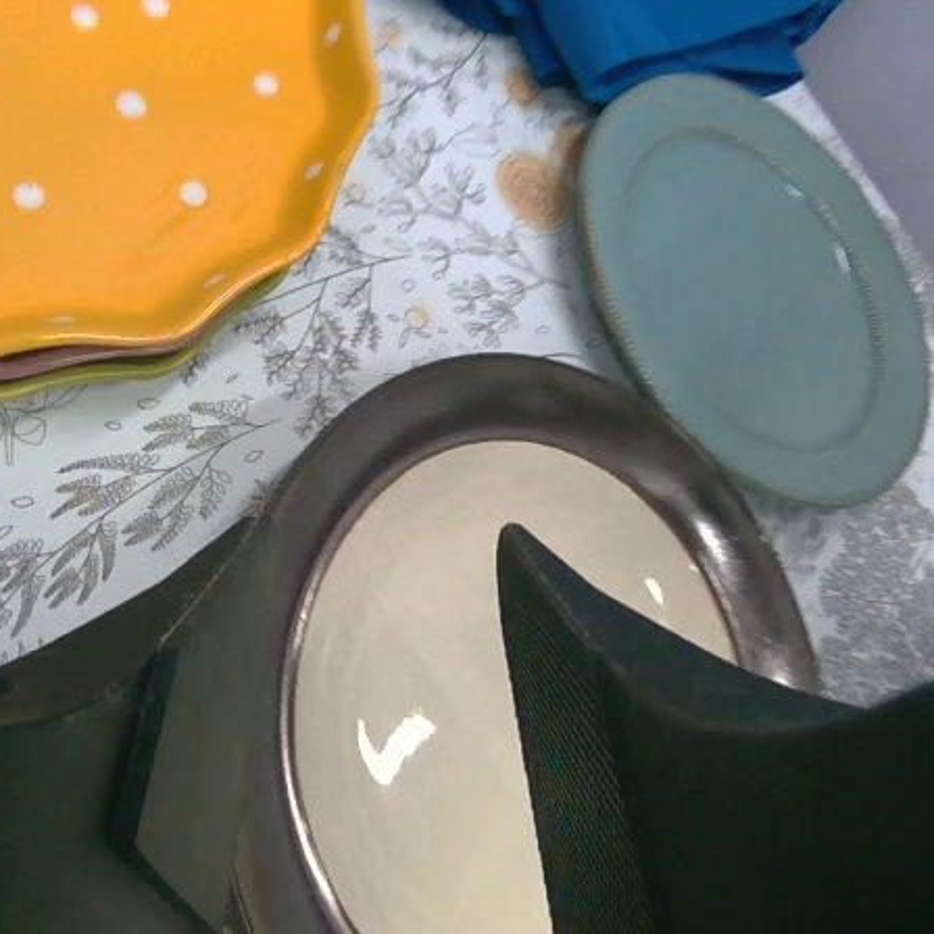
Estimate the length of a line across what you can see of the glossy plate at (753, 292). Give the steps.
True size ≈ 21.5 cm
Edges: (648, 82), (858, 502)
Apparent size = sqrt((858 - 648)^2 + (502 - 82)^2) = 470 px
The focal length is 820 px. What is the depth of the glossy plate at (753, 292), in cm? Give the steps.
Distance from the camera = focal length * true size / apparent size = 820 * 21.5 / 470 = 37.5 cm
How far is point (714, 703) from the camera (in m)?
0.069
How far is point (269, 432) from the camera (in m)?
0.271
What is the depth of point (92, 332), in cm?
20.5
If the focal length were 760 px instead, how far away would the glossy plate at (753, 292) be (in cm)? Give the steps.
Distance from the camera = focal length * true size / apparent size = 760 * 21.5 / 470 = 34.8 cm
